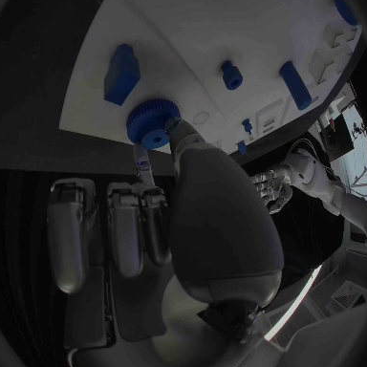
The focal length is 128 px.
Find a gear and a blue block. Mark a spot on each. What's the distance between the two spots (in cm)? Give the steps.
Gear: pixel (150, 123), depth ≈ 12.1 cm
Blue block: pixel (121, 73), depth ≈ 5.5 cm
Offset across the image ≈ 0.5 cm
Depth offset = 12.1 - 5.5 = 6.6 cm
Straight-line distance = √(offset across the image² + depth offset²) = √(0.5² + 6.6²) = 6.6 cm
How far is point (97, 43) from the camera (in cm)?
5.6
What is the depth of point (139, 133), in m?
0.13
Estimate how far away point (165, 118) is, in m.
0.12
